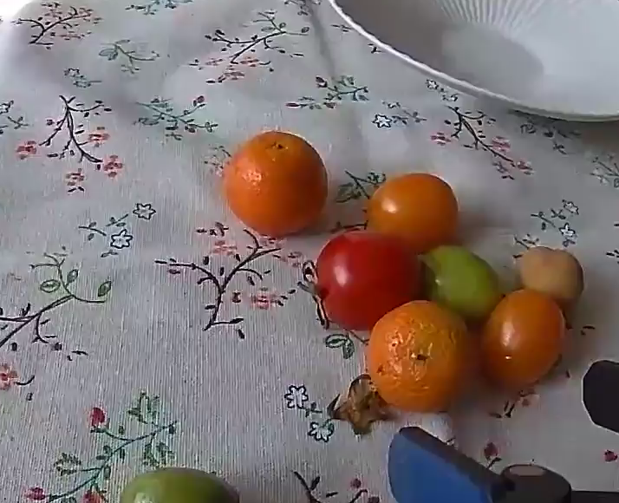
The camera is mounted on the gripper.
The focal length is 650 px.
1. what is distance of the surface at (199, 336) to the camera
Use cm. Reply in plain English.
The surface at (199, 336) sits 23.0 cm from the camera.
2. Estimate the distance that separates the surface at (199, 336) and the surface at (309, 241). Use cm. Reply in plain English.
Going straight from the surface at (199, 336) to the surface at (309, 241) covers 6.4 cm.
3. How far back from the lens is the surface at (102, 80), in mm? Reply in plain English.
In camera coordinates, the surface at (102, 80) has a depth of 324 mm.
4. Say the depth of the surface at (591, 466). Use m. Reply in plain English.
The surface at (591, 466) appears at a camera distance of 0.209 m.
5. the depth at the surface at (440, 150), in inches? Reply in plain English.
Relative to the camera, the surface at (440, 150) sits at a depth of 12.0 in.
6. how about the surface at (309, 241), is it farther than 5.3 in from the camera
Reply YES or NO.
YES
